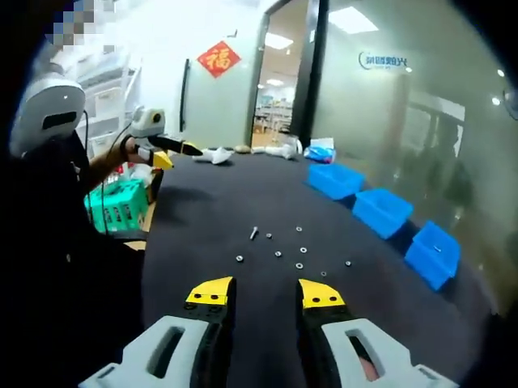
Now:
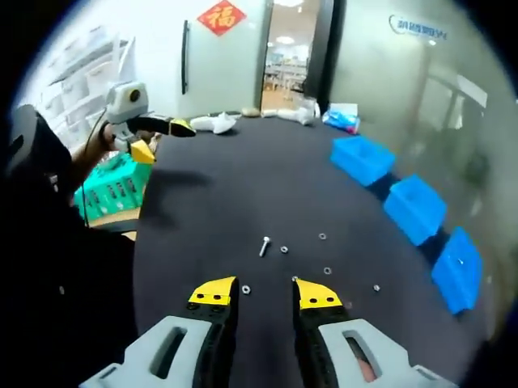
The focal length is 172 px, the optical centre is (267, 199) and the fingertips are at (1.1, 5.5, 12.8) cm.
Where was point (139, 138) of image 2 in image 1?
[160, 150]
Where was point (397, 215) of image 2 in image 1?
[366, 216]
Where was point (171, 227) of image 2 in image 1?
[179, 234]
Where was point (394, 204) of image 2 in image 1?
[362, 208]
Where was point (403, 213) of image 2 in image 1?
[371, 214]
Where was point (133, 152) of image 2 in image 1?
[154, 159]
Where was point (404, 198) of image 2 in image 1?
[371, 202]
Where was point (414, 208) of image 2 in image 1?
[381, 210]
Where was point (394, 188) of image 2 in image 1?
[360, 195]
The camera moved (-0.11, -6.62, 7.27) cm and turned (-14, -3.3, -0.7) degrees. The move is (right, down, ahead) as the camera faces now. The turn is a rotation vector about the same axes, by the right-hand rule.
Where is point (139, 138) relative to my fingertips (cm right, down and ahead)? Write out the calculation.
Same point in image 1: (160, 150)
Lens distortion: too large to triangulate
Depth ~ 18.5 cm
Right of the camera ~ -18.4 cm
Down from the camera ~ -8.8 cm
Offset = (right, down, depth) - fingertips = (-18.4, -8.8, 18.5) - (1.1, 5.5, 12.8) = (-19.5, -14.3, 5.7) cm
Would the fingertips close on that exact spot? no
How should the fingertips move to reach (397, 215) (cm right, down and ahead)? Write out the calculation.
Same point in image 1: (366, 216)
Lens distortion: large, but it mostly cancels out here
Without the rotation = (366, 216) rotated by (14, 3.3, 0.7) degrees = (380, 175)
Shift in y = 175 - 215 = -40 px
Pixels from centre = 175 - 199 = -24 px
Depth = (focal length * move down - pixels from centre * move ahead) / shift = (172 * (-6.62) - (-24) * 7.27) / (-40) = (-1138.64 - (-174.48)) / (-40) = -964.16 / (-40) = 24.1 cm
Right of the camera ~ 23.2 cm
Down from the camera ~ 2.9 cm
Offset = (right, down, depth) - fingertips = (23.2, 2.9, 24.1) - (1.1, 5.5, 12.8) = (22.1, -2.6, 11.3) cm
Would the fingertips close on that exact spot? no
